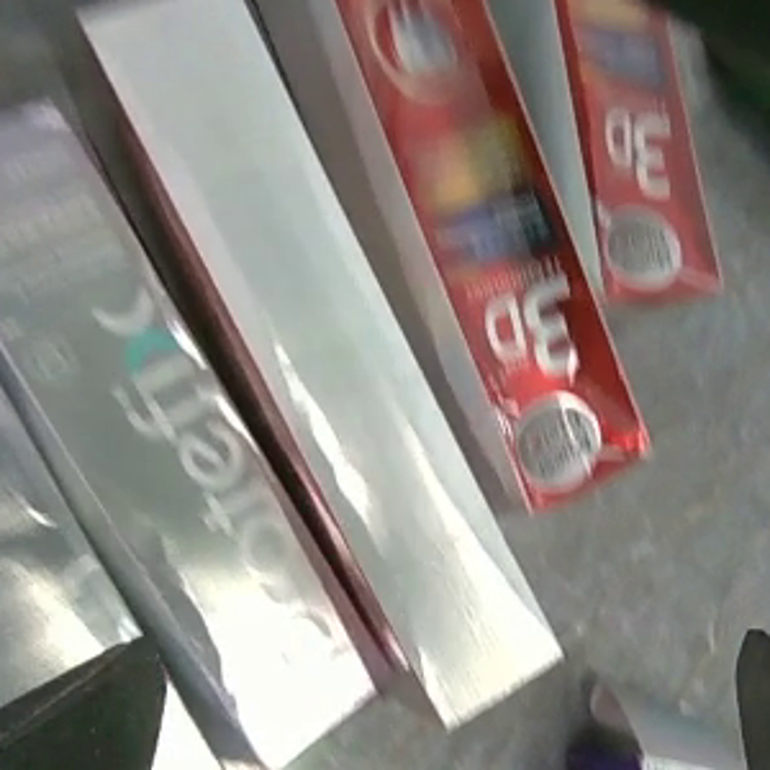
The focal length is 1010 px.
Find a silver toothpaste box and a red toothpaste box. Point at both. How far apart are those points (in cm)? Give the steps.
Silver toothpaste box: at (252, 214), depth ≈ 24.6 cm
Red toothpaste box: at (373, 8), depth ≈ 29.6 cm
Gap across the image ≈ 8.1 cm
Depth gap = 29.6 − 24.6 = 5.0 cm
Total distance = √(gap across the image² + depth gap²) = √(8.1² + 5.0²) = 9.5 cm
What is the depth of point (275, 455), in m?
0.27
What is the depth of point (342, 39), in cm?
29.0
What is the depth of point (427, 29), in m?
0.31
